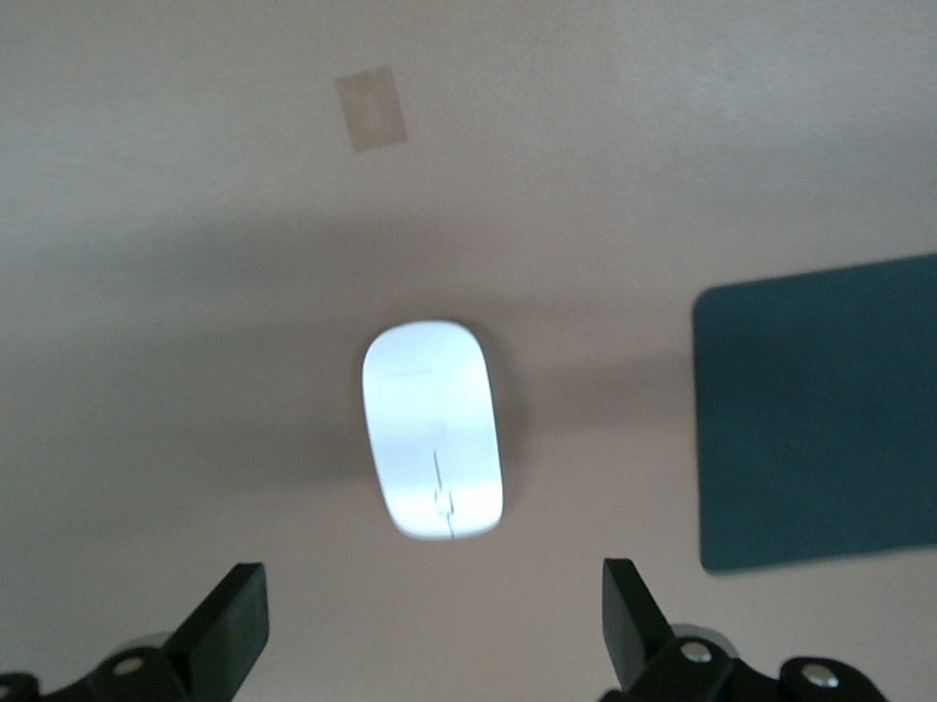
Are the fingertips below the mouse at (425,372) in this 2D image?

Yes.

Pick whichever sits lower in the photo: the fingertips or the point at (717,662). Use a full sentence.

The point at (717,662) is lower in the photo.

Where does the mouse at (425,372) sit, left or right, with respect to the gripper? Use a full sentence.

Relative to my fingers, the mouse is on my left.

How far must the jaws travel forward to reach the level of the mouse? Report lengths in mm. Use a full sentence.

The remaining forward travel before the fingers are even with the mouse is 98 mm.

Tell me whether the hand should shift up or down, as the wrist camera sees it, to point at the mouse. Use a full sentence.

To aim directly at the mouse, the end effector must shift, in its own camera frame, up.

